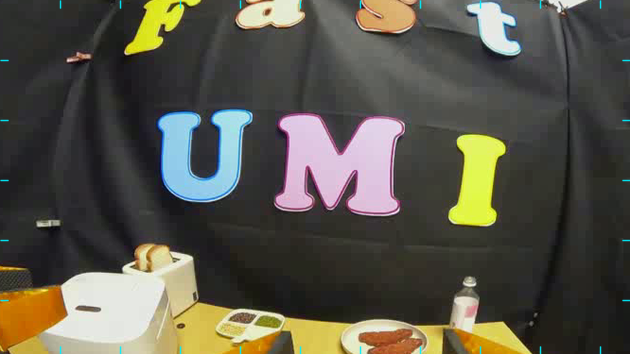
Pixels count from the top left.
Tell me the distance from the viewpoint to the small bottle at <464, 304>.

~558mm

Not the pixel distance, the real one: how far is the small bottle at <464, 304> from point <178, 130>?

~948mm

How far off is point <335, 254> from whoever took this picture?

~826mm

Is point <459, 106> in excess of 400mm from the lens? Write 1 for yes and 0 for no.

1

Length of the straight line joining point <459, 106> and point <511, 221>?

~443mm

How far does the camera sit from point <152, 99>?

~864mm

